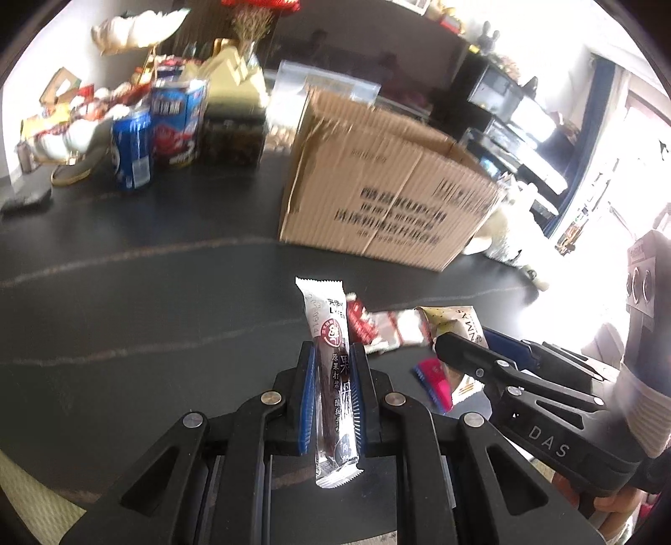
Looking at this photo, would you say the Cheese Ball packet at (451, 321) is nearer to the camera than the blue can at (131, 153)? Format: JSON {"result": true}
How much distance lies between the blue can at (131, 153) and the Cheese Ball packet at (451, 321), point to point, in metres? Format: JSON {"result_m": 0.387}
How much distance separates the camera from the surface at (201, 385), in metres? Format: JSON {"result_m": 0.167}
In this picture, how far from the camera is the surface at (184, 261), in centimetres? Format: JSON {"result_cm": 22.9}
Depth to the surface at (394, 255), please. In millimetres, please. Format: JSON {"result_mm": 313}
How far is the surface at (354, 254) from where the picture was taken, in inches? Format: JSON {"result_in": 12.3}
